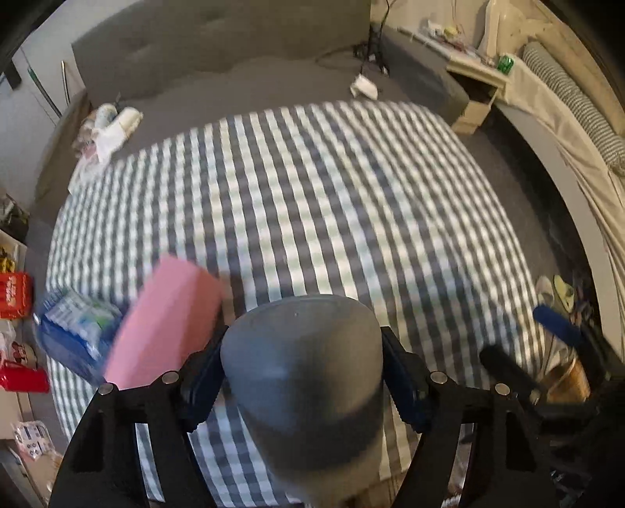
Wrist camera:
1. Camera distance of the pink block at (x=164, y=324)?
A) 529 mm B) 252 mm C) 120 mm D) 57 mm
C
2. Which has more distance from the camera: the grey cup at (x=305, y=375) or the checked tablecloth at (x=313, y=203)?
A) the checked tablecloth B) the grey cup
A
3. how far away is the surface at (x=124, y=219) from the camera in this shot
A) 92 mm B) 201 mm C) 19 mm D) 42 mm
B
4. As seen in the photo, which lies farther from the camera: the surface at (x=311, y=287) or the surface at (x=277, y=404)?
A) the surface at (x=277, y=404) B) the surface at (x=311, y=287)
B
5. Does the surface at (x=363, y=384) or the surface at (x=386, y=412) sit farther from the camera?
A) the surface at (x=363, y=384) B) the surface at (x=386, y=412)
B
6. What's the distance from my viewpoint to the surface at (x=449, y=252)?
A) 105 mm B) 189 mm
B
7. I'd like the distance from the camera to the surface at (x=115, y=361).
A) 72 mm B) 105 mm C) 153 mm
B
